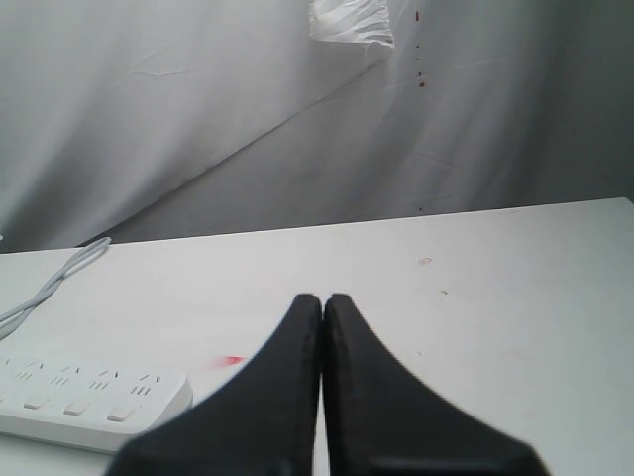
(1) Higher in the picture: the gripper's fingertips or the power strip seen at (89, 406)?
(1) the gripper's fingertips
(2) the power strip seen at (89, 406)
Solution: (1)
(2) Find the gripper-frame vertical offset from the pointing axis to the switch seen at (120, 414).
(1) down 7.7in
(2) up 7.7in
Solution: (1)
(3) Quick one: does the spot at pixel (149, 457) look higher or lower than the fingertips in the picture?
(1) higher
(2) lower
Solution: (2)
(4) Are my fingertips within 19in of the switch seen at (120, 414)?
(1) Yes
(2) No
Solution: (1)
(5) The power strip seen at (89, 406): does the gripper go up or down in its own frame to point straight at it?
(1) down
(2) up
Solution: (1)
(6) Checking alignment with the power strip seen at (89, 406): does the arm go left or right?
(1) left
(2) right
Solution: (1)
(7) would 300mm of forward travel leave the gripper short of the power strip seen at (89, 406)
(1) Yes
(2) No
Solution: (2)
